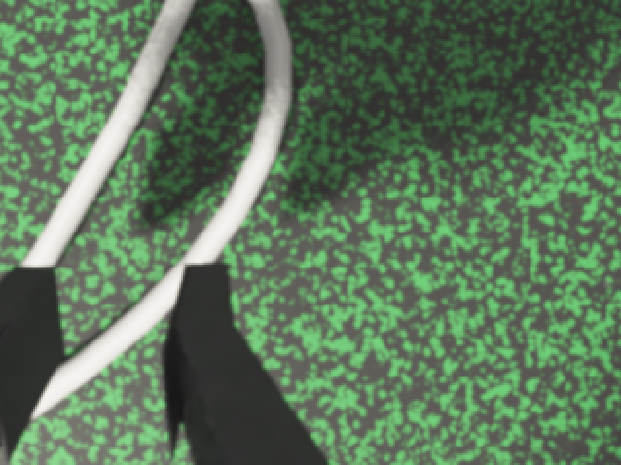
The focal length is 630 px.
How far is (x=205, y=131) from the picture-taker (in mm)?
157

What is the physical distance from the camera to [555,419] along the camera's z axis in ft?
0.57

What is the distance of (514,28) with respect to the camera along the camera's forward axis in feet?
0.55

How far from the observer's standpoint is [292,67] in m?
0.16

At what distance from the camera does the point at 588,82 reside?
172 mm

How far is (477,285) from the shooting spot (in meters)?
0.17

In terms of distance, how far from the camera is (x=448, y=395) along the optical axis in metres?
0.17
